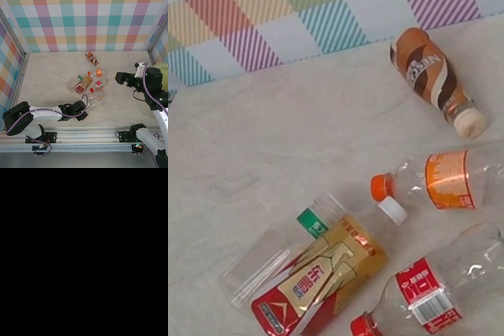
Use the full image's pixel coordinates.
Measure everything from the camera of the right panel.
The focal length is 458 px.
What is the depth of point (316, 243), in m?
0.46
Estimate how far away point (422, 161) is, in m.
0.46
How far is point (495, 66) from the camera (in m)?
0.55
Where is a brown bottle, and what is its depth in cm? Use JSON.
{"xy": [433, 80], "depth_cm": 52.1}
